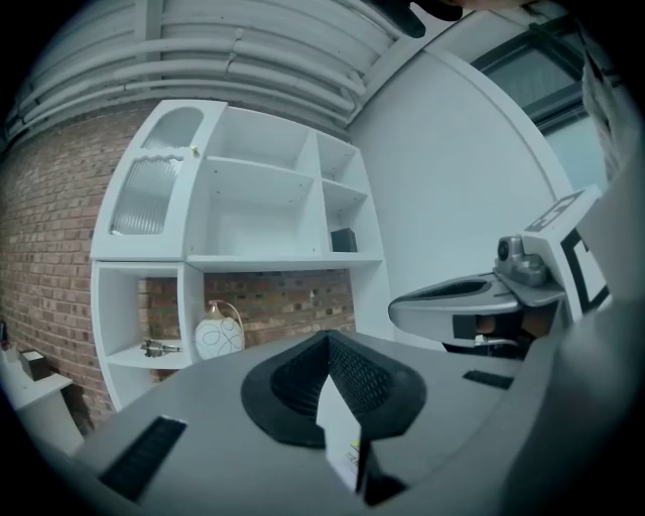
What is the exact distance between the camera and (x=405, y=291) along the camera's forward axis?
2.857 ft

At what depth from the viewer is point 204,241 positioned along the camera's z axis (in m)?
0.473

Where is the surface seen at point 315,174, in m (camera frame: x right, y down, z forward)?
(-0.035, -0.317, 0.551)

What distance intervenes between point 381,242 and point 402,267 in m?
0.361

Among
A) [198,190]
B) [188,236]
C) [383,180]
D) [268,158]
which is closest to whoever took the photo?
[188,236]

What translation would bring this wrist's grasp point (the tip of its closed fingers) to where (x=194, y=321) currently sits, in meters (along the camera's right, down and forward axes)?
(-0.357, 0.122, 0.204)

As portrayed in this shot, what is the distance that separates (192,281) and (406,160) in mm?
1230

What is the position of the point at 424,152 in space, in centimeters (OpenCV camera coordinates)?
(59.8, -62.3, 71.5)

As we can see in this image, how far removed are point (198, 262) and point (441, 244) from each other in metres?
1.006

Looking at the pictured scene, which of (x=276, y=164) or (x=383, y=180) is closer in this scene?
(x=276, y=164)

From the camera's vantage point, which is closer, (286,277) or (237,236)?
(237,236)

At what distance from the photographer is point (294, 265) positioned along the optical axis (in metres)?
0.520

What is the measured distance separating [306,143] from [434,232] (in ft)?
2.627

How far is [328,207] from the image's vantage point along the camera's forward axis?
30.25 inches

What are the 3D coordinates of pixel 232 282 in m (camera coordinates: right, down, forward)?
(-0.390, 0.111, 0.581)

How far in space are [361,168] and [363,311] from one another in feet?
2.445

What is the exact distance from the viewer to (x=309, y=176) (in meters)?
0.532

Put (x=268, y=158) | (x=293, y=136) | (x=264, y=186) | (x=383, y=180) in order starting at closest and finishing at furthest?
(x=264, y=186) < (x=293, y=136) < (x=268, y=158) < (x=383, y=180)

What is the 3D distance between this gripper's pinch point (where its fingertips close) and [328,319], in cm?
71.9

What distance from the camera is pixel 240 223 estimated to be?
59.3cm

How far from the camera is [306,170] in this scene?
61.8cm

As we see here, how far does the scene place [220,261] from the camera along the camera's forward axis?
13.26 inches

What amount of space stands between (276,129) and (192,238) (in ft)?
1.958

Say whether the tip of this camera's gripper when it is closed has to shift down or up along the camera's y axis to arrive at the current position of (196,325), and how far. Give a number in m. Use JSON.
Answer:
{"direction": "down", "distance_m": 0.135}

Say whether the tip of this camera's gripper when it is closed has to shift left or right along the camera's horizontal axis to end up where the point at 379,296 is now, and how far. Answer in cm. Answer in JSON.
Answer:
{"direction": "right", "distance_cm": 23.6}

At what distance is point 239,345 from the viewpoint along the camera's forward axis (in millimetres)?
329
